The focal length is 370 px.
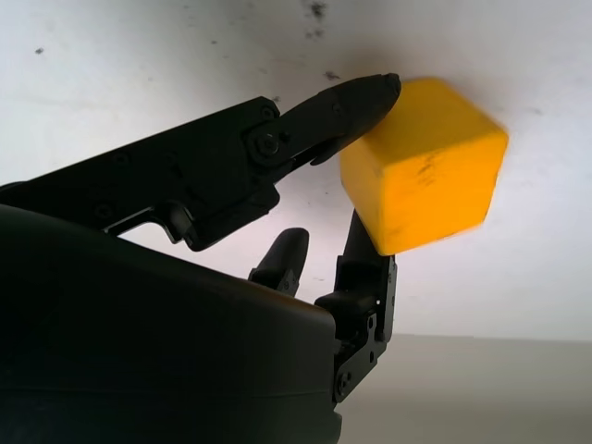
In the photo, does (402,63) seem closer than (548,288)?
Yes

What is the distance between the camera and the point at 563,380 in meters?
0.608

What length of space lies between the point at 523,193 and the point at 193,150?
0.215 meters

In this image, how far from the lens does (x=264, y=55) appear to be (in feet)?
0.490

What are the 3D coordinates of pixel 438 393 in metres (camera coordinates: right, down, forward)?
(0.234, 0.295, 0.625)

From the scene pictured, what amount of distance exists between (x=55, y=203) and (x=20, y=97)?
0.165 m

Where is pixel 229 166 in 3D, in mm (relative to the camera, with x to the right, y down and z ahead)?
(-17, -13, 84)

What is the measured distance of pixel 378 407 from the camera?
0.646 m

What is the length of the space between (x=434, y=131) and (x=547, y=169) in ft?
0.406

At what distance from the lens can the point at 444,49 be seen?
0.461 feet

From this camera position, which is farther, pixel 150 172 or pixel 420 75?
pixel 420 75

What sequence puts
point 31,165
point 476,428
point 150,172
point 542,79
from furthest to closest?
point 476,428
point 31,165
point 542,79
point 150,172

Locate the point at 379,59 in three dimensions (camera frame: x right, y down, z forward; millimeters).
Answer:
(31, -66, 147)

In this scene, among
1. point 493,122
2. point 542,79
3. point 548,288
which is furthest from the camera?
point 548,288

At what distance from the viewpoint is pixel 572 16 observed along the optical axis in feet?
0.413

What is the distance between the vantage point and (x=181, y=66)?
0.158 m

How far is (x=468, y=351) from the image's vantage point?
592mm

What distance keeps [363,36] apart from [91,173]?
112 millimetres

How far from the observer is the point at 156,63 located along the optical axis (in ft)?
0.516

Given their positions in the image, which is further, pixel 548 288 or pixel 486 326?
pixel 486 326

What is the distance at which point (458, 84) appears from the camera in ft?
0.508

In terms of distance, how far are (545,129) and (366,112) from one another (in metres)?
0.122

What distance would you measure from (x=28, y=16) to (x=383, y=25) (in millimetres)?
139
